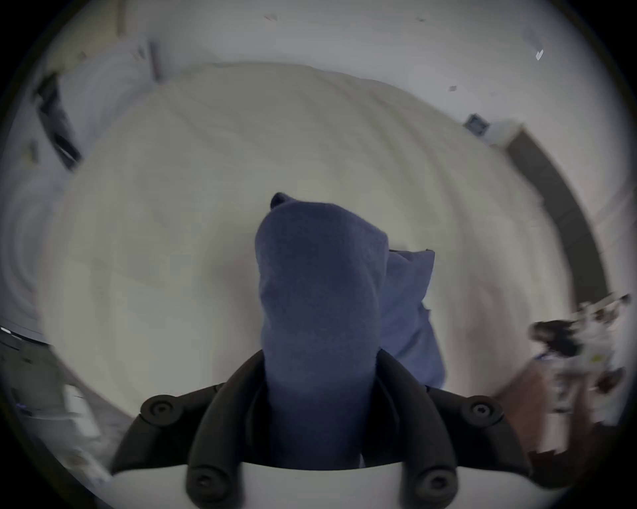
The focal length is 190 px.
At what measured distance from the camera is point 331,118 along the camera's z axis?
1.086 feet

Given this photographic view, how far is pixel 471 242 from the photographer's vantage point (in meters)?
0.277

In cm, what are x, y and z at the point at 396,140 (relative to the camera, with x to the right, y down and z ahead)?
(17.4, -25.9, 35.1)

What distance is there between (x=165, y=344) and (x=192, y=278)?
0.079 meters

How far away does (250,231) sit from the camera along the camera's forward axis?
7.96 inches

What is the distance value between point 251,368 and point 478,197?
0.566 meters

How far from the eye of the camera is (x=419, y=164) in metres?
0.331

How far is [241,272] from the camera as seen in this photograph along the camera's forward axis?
184mm

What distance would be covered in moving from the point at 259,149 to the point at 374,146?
0.697 feet

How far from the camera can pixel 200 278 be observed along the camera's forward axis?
0.172 metres

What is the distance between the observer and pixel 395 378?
6.3 centimetres

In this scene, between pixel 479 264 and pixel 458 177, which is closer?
pixel 479 264

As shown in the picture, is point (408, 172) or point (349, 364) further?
point (408, 172)

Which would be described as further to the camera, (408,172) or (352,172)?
(408,172)

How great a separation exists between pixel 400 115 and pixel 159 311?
0.721m

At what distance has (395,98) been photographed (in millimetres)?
545

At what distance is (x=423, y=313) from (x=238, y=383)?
217mm

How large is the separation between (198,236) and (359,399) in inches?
8.45

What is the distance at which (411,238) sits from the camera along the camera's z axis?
24.3cm

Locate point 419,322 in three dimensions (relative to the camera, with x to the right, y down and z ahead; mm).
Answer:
(120, 81, 197)

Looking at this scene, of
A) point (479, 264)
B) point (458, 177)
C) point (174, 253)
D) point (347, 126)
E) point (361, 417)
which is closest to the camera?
point (361, 417)

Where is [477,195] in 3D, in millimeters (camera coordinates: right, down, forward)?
(410, -156, 361)

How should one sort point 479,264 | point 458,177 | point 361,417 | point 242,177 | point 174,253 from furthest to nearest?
point 458,177 → point 479,264 → point 242,177 → point 174,253 → point 361,417
